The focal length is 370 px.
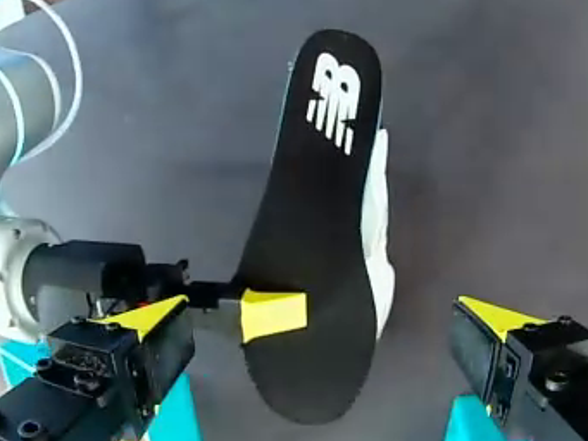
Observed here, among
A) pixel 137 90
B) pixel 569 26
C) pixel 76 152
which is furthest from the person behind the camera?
pixel 76 152

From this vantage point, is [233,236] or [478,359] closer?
[478,359]

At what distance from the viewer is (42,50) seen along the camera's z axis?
1.752 ft

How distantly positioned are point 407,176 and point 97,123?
0.48 metres

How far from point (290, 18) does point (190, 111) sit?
18.6 cm

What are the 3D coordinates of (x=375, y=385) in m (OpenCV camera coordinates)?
(0.109, 0.238, 0.474)

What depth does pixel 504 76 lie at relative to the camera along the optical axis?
375 mm

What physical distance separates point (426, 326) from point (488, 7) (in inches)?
16.89

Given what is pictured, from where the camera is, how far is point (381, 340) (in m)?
0.46

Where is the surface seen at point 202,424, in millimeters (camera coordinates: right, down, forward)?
(-164, 363, 557)

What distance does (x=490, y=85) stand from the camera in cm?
38.1

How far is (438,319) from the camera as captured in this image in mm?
440

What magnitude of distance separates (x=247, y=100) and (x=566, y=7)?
47.0 cm

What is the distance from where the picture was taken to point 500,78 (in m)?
0.38

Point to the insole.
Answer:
[312,192]

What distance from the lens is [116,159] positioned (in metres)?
0.52

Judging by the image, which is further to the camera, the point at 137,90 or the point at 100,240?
the point at 100,240

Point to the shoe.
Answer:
[380, 243]

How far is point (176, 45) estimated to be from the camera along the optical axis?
467 mm
